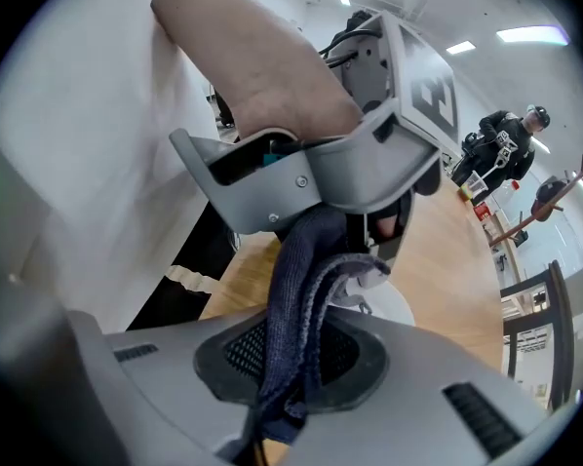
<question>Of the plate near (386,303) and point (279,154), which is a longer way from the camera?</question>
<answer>plate near (386,303)</answer>
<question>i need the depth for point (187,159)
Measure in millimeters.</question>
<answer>68</answer>
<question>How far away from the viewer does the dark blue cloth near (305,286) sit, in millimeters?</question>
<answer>66</answer>
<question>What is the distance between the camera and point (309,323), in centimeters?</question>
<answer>6.2</answer>
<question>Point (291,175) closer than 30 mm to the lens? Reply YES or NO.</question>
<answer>NO</answer>
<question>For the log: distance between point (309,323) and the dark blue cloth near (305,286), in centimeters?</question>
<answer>1.8</answer>
